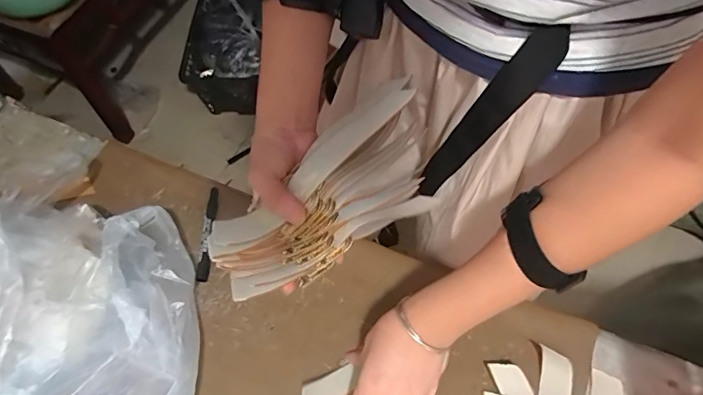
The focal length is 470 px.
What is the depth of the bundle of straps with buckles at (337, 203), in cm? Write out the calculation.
Opposite edges: (211, 262), (415, 140)
True size across the view ≈ 22.2 cm
Size in pixels = √((415 - 211)² + (262 - 140)²) = 238 px
Distance = focal length × true size / size in pixels = 470 × 22.2 / 238 = 43.8 cm
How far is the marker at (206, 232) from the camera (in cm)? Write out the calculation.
Opposite edges: (216, 187), (201, 283)
True size across the view ≈ 12.3 cm
Size in pixels = √((216 - 201)² + (283 - 187)²) = 97 px
Distance = focal length × true size / size in pixels = 470 × 12.3 / 97 = 59.6 cm
